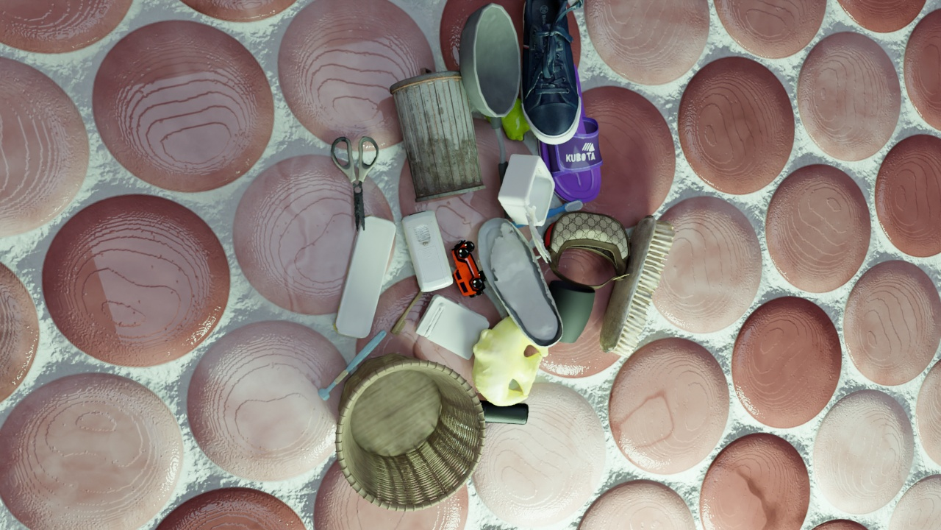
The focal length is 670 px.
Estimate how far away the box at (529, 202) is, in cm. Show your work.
Opposite edges: (543, 161), (539, 255)
Actual size ~ 16.3 cm
Size in the image = sqrt((543 - 539)**2 + (255 - 161)**2) = 94 px
Depth = focal length * actual size / size in the image = 670 * 16.3 / 94 = 116.2 cm
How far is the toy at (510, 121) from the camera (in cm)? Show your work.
Opposite edges: (490, 122), (521, 100)
Actual size ~ 6.7 cm
Size in the image = sqrt((521 - 490)**2 + (122 - 100)**2) = 38 px
Depth = focal length * actual size / size in the image = 670 * 6.7 / 38 = 118.1 cm
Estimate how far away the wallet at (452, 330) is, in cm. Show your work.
Opposite edges: (424, 312), (479, 340)
Actual size ~ 10.8 cm
Size in the image = sqrt((479 - 424)**2 + (340 - 312)**2) = 62 px
Depth = focal length * actual size / size in the image = 670 * 10.8 / 62 = 116.7 cm
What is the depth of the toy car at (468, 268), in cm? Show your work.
Opposite edges: (457, 242), (475, 296)
Actual size ~ 10.0 cm
Size in the image = sqrt((475 - 457)**2 + (296 - 242)**2) = 57 px
Depth = focal length * actual size / size in the image = 670 * 10.0 / 57 = 117.5 cm
